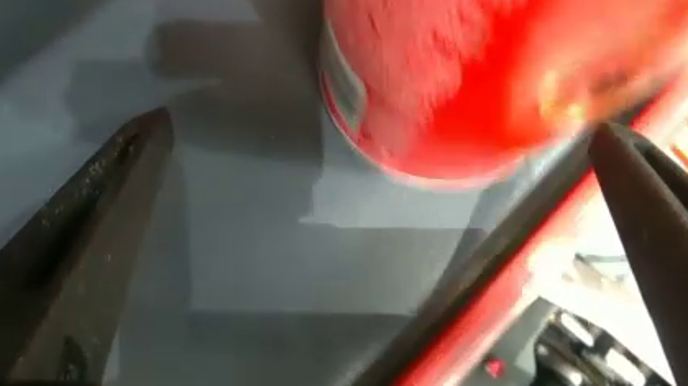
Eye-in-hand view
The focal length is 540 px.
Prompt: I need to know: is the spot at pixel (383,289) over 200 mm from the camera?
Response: No.

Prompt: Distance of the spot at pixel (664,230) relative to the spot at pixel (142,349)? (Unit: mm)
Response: I'd say 119 mm.

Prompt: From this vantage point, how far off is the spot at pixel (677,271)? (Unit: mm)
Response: 96 mm or so.

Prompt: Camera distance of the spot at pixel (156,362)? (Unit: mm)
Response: Close to 135 mm.

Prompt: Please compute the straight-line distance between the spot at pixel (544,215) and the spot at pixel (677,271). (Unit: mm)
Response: Estimated: 55 mm.

